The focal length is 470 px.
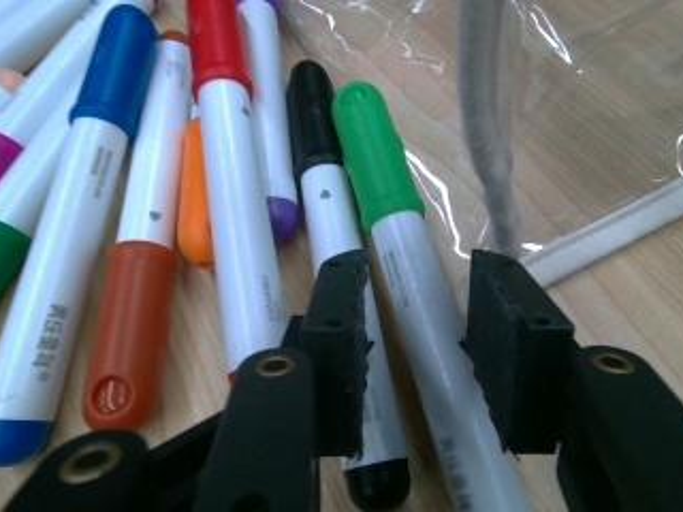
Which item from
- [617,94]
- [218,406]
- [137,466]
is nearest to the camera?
[137,466]

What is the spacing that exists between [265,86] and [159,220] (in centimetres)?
5.7

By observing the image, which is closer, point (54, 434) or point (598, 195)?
point (54, 434)

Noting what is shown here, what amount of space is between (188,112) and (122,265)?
0.200ft

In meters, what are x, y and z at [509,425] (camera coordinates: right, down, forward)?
(0.027, 0.027, 0.072)

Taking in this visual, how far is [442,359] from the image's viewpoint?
0.092 metres

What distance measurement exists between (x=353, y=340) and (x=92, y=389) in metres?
0.078

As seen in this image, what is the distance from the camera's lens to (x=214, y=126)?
0.139 metres

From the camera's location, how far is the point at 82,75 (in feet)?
0.542

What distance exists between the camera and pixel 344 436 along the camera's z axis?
0.075 meters

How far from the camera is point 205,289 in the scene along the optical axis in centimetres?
13.7

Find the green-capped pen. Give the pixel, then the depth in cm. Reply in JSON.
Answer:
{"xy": [408, 257], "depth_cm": 10.2}

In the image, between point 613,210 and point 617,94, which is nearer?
point 613,210

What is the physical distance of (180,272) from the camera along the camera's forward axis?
0.461ft

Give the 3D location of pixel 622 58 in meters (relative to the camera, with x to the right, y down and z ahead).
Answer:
(0.110, -0.078, 0.173)

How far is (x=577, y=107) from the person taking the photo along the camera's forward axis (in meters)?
0.162

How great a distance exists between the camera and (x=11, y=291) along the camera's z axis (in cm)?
14.4

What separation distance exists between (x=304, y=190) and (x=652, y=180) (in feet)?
0.377
